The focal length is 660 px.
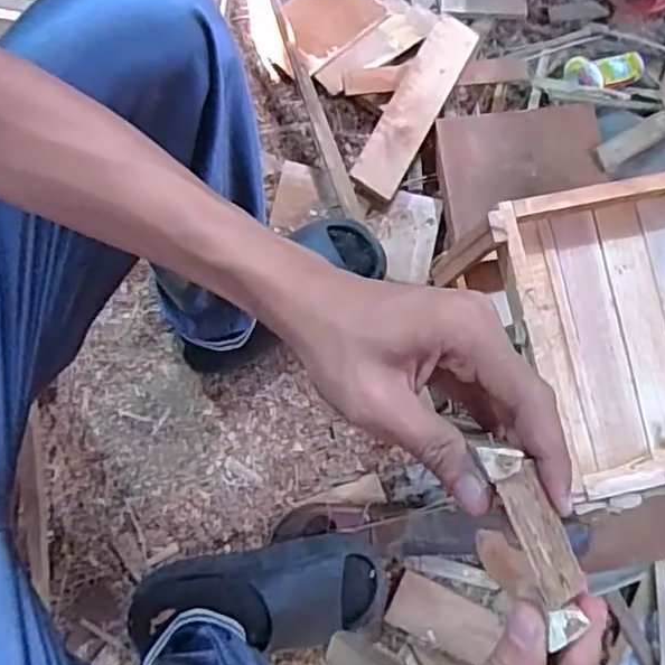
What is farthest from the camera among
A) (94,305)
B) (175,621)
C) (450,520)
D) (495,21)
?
(495,21)

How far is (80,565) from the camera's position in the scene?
0.728m

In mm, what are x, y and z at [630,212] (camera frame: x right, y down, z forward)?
(247, -100, 534)

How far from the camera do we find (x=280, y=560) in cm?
70.6

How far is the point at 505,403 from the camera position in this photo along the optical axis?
0.249 metres

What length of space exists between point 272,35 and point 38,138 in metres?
0.661

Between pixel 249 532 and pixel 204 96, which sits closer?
pixel 204 96

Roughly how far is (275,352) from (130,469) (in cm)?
20.7

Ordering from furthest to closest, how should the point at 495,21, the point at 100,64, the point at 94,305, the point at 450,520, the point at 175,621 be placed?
1. the point at 495,21
2. the point at 450,520
3. the point at 175,621
4. the point at 94,305
5. the point at 100,64

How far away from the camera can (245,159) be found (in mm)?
486

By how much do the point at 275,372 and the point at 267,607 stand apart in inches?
10.06

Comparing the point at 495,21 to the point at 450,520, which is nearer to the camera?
the point at 450,520

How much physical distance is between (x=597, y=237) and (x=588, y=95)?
380 millimetres

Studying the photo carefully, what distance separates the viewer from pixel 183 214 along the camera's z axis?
11.89 inches

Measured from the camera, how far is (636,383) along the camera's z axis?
1.754 ft

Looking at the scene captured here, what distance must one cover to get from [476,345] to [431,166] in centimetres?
63.5

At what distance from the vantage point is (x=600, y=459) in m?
0.521

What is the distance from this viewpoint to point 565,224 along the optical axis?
534 mm

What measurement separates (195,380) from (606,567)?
503 millimetres

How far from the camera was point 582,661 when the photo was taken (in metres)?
0.236

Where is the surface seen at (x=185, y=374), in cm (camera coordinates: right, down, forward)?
(-17.2, 4.8, 79.3)

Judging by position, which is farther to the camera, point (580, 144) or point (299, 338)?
point (580, 144)

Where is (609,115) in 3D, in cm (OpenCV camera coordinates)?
(36.1, -28.2, 83.3)
